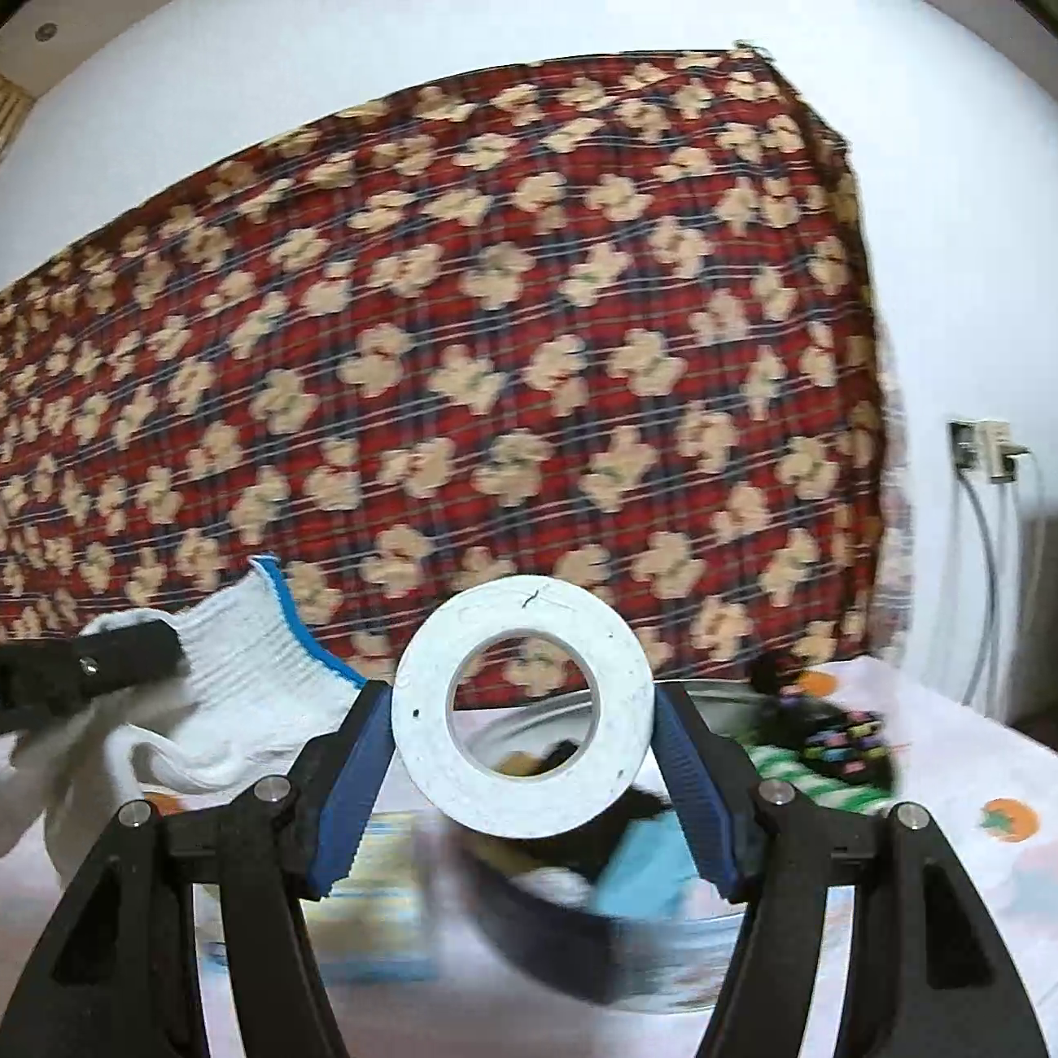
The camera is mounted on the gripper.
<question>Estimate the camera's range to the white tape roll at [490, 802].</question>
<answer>That's 106 mm.</answer>
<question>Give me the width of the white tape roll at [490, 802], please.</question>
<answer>My estimate is 62 mm.</answer>
